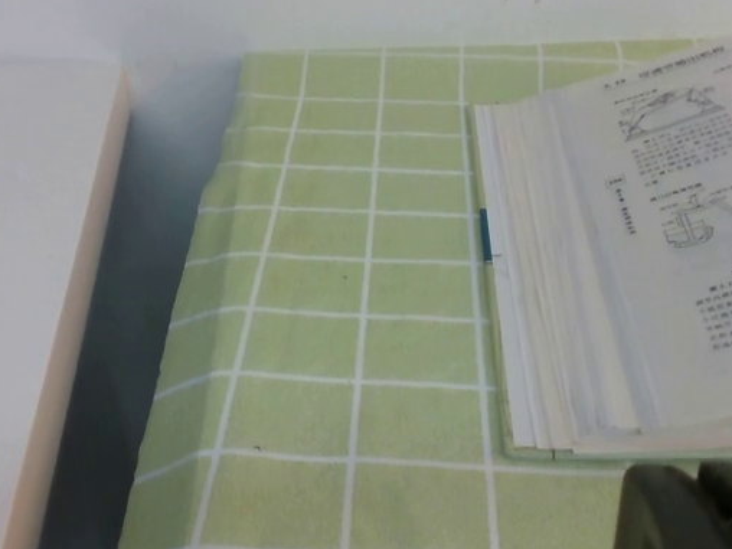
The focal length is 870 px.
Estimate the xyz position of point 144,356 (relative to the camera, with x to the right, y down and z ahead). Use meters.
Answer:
(-0.191, 0.071, 0.747)

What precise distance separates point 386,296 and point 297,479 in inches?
4.41

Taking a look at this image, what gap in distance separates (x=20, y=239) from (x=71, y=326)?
0.072m

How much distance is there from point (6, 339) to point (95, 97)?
0.748ft

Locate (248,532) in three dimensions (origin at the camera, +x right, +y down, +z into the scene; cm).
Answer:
(-4.1, 9.0, 30.1)

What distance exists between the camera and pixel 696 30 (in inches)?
23.10

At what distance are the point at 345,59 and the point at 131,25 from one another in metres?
0.141

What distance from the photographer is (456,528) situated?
11.84 inches

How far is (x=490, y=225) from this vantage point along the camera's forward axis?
0.442m

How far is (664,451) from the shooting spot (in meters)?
0.319

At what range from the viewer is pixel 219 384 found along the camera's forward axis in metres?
0.359

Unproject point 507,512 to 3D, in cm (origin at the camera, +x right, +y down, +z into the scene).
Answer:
(5.0, 8.4, 30.6)

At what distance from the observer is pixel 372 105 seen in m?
0.543

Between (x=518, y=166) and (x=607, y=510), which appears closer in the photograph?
(x=607, y=510)

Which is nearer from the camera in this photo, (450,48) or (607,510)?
(607,510)

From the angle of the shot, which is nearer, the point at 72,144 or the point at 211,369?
the point at 211,369

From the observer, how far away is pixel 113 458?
69.1 cm

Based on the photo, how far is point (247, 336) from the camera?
0.382 m

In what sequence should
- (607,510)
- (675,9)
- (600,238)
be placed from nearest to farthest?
(607,510), (600,238), (675,9)

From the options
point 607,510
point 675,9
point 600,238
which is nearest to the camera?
point 607,510

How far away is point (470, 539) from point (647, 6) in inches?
16.06

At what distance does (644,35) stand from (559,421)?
0.348m

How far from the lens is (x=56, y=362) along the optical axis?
0.383 m
